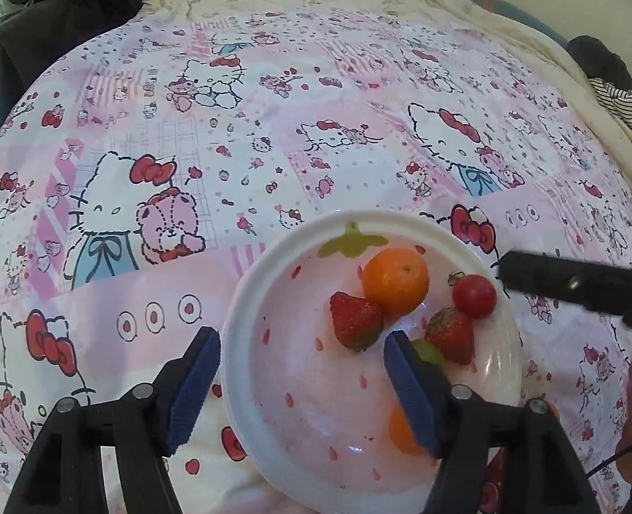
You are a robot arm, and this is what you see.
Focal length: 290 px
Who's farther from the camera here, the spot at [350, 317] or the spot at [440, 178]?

The spot at [440, 178].

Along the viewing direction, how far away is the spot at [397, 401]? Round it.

Around 16 cm.

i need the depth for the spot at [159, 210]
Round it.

Around 17 cm.

